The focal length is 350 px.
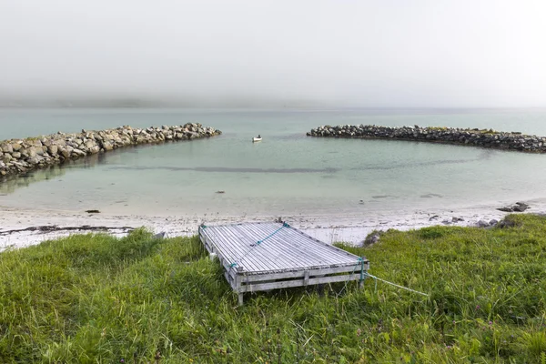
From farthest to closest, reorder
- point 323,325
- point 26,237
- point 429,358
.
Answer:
point 26,237 > point 323,325 > point 429,358

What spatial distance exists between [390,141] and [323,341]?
40.9 m

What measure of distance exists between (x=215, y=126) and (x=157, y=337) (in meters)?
68.0

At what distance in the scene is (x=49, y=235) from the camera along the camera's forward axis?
10.5m

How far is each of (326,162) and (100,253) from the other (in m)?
21.0

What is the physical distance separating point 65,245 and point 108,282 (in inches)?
104

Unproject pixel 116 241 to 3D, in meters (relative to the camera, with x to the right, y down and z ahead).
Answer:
(-3.68, 1.41, 8.16)

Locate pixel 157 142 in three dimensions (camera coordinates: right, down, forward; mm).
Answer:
(-13404, -4609, 40281)

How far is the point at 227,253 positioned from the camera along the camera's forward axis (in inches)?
246

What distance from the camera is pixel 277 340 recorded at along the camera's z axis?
152 inches

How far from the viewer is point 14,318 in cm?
426

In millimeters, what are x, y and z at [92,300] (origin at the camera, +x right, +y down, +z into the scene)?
(-2370, 1558, 4539)

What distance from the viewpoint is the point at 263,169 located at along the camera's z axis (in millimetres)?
23641

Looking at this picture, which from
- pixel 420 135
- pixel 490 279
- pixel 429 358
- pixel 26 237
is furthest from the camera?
pixel 420 135

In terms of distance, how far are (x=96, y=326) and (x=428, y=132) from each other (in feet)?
147

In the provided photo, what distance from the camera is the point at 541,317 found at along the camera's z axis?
3.76 metres

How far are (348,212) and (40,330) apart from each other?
11233 millimetres

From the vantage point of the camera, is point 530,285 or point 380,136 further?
point 380,136

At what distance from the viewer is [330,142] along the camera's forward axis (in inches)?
1623

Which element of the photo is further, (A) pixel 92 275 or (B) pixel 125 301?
(A) pixel 92 275

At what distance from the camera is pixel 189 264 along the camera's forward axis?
6.14m

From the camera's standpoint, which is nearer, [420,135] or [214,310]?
[214,310]

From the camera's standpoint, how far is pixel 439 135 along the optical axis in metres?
41.4
